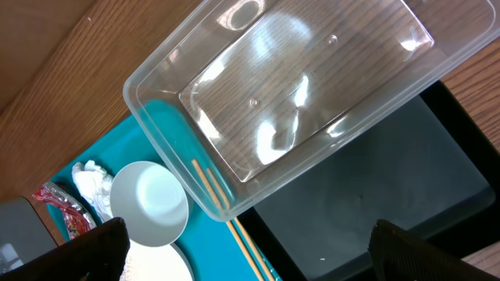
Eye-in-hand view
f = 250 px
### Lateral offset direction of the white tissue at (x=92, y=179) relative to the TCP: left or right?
left

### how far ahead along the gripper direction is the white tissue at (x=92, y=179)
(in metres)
0.250

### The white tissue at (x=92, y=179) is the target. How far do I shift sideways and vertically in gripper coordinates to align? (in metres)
0.238 to the left / 0.144 down

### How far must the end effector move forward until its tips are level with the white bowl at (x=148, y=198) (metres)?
0.241

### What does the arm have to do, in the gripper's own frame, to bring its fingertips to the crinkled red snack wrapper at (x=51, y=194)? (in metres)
0.309 to the left / 0.170 down / 0.247 forward

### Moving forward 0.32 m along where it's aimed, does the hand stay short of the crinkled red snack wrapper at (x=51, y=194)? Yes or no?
No.

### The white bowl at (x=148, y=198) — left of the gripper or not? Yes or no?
Yes.

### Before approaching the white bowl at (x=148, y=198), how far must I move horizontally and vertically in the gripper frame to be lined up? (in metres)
0.153 to the left / 0.172 down

